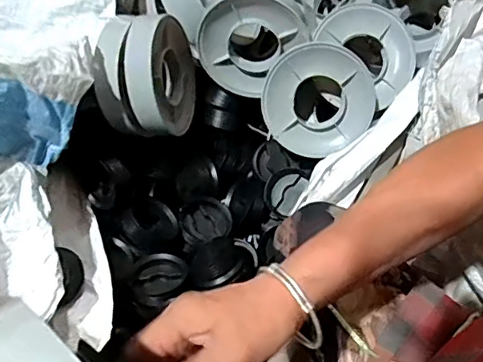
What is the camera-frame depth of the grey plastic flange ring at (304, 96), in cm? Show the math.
Edges: (318, 42), (318, 160)
True span parallel to the image plane ≈ 16.5 cm
Span in the image = 160 - 42 = 118 px
Focal length ≈ 500 px
Depth = focal length * true span / span in the image = 500 * 16.5 / 118 = 69.9 cm
